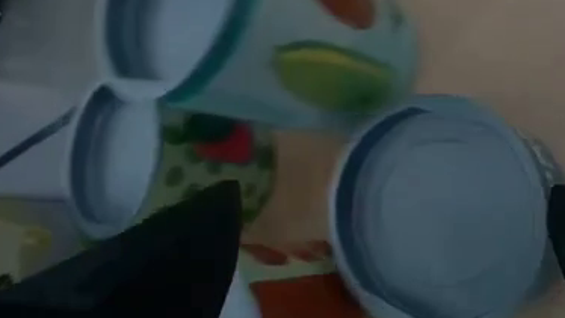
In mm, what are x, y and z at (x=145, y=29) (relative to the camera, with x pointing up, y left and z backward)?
(39, 40, -150)

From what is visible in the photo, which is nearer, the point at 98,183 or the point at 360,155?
the point at 360,155

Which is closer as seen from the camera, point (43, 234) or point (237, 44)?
point (237, 44)

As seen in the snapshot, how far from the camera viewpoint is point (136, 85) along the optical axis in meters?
0.142

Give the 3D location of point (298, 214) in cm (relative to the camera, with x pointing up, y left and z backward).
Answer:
(-2.2, -0.7, -20.1)

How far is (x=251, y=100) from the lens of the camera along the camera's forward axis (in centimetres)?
14.6

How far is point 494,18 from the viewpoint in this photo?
0.497ft

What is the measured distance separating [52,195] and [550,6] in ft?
0.628

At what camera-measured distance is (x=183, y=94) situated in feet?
0.444

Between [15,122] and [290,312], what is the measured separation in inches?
140.01

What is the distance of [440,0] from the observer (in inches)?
6.56

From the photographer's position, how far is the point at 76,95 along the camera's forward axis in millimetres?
2825

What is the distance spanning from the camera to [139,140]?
19.1 centimetres

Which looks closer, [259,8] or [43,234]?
[259,8]

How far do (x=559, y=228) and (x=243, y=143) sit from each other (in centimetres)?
12.7

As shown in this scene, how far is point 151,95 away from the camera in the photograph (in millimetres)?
137

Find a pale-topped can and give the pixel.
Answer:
(443,219)

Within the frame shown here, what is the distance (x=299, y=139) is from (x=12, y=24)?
396.5 cm
